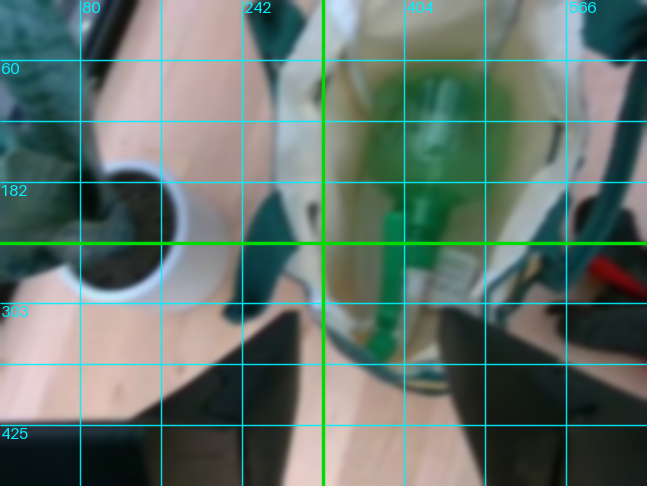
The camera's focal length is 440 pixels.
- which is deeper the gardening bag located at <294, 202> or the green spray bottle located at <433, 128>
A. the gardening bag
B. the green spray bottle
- B. the green spray bottle
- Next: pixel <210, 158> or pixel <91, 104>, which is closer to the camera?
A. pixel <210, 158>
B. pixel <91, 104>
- B. pixel <91, 104>
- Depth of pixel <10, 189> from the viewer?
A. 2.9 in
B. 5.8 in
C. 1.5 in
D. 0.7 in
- B. 5.8 in
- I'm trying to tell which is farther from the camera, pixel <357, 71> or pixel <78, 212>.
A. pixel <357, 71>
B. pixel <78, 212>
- A. pixel <357, 71>
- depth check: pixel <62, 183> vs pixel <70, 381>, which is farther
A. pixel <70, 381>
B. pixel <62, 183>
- A. pixel <70, 381>
